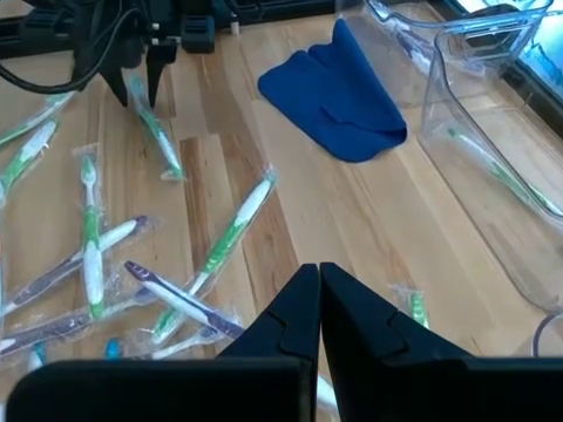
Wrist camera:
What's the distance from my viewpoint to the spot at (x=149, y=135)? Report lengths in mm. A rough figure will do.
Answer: It's 419mm away.
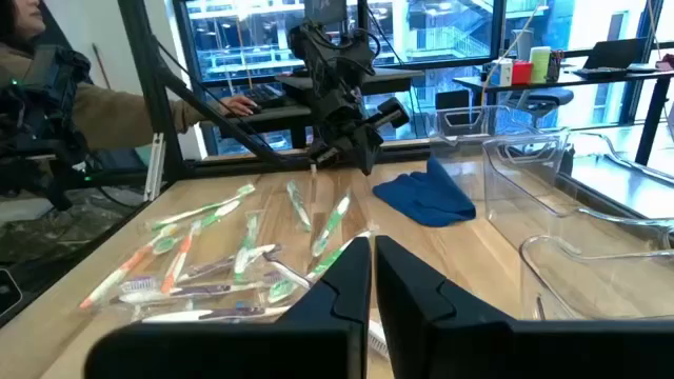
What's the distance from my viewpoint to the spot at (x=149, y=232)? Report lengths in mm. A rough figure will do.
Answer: It's 519mm away.
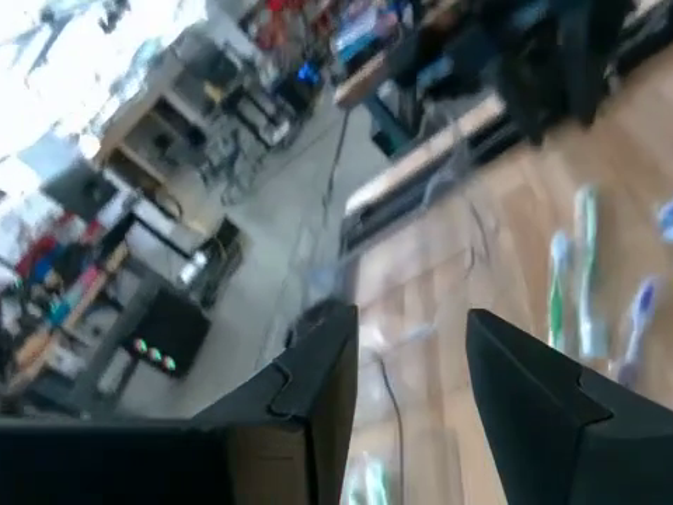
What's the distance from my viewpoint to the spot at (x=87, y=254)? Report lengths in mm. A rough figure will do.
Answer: It's 4022mm away.
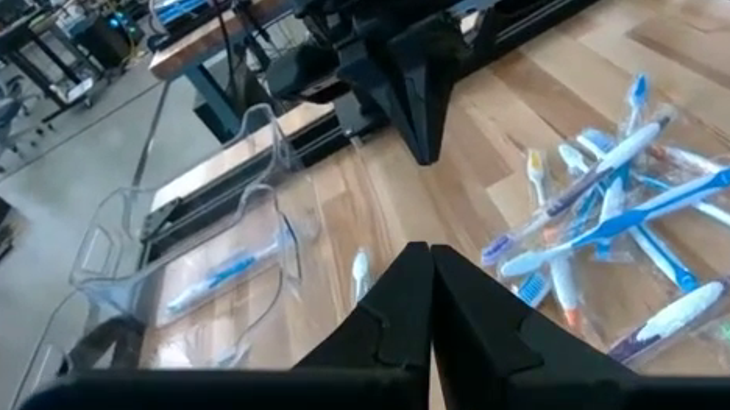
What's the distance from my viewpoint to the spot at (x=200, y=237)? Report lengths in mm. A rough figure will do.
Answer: It's 667mm away.
